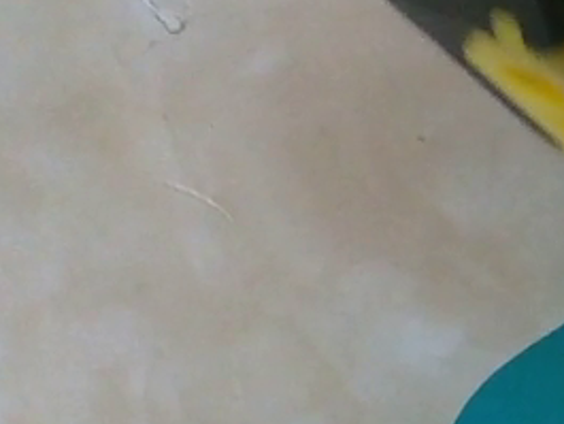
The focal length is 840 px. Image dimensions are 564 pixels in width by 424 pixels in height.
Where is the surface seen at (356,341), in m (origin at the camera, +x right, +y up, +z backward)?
(0.012, -0.021, -0.136)

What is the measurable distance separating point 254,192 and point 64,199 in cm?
3.0

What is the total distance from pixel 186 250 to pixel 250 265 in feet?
0.04

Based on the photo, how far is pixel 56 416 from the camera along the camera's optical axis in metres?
0.13

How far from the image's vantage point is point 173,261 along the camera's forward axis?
141mm

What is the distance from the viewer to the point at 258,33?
0.15 metres

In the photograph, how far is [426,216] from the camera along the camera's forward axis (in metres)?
0.14

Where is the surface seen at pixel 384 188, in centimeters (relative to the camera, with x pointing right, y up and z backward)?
(1.8, 0.4, -14.4)

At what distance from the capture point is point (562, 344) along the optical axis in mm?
133

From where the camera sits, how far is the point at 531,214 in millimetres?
142

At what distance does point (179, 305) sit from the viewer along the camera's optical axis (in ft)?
0.45

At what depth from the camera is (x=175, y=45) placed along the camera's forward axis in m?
0.15

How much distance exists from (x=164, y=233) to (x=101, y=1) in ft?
0.14

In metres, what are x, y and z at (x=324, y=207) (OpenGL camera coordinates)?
(0.007, 0.001, -0.143)

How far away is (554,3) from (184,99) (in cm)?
8.7

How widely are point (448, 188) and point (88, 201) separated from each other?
0.196ft

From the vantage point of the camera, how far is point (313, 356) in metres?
0.14

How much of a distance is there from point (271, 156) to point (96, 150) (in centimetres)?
2.8
